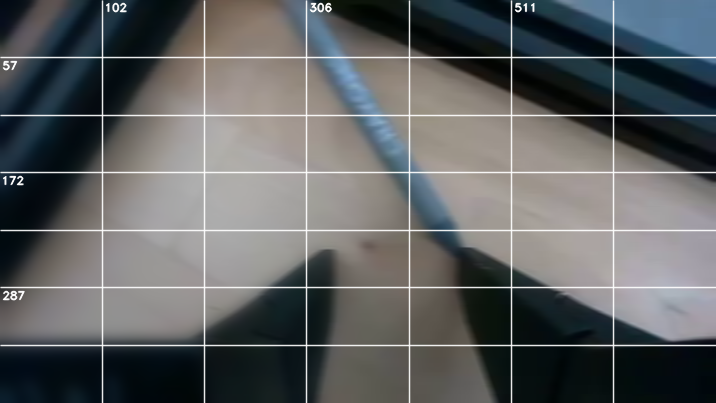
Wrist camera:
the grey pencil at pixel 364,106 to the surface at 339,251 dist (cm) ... 4.8
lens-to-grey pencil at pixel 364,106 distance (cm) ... 12.1
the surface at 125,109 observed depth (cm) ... 12.6
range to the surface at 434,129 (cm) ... 12.0
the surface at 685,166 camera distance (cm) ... 11.2
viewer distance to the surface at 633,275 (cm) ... 10.9
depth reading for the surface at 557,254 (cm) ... 11.2
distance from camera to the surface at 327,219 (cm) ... 11.7
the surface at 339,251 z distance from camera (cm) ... 11.5
